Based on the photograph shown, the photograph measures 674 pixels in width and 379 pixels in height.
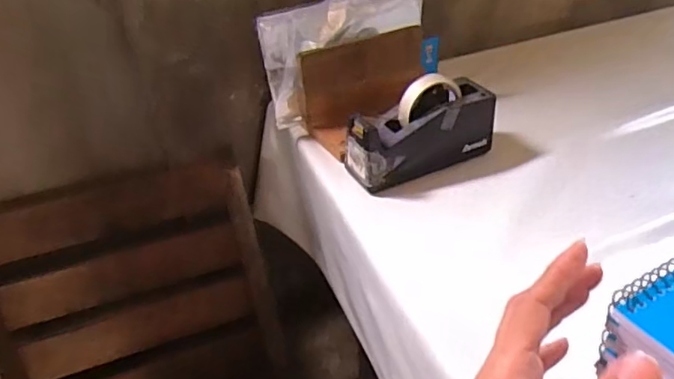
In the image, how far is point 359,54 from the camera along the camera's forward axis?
84.1 centimetres

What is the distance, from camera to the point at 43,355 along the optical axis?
995 mm

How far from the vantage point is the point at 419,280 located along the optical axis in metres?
0.623

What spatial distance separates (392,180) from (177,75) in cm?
46.0

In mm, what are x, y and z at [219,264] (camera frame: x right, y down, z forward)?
(-245, 156, 1147)

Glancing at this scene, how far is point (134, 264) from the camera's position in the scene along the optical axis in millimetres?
1069

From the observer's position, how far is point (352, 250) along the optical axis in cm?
69.3

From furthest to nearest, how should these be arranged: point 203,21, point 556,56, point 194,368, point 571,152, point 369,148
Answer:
point 194,368 → point 556,56 → point 203,21 → point 571,152 → point 369,148

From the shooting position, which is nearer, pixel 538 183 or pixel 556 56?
pixel 538 183

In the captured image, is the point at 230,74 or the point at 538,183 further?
the point at 230,74

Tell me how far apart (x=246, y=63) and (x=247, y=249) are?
33.4cm

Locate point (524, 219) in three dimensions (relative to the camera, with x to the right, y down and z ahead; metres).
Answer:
(0.226, 0.037, 0.666)

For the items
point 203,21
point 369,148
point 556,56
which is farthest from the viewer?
point 556,56

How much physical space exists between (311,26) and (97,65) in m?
0.434

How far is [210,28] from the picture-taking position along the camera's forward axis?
3.033 feet

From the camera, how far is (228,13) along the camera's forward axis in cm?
92.4

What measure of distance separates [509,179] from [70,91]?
0.755 m

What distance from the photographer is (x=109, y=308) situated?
106.6cm

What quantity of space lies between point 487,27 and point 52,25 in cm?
82.9

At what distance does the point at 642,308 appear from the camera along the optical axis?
0.251m

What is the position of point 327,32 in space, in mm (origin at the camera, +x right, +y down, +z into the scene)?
(-14, -230, 809)

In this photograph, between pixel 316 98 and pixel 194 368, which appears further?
pixel 194 368

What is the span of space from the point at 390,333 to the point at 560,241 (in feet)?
0.726
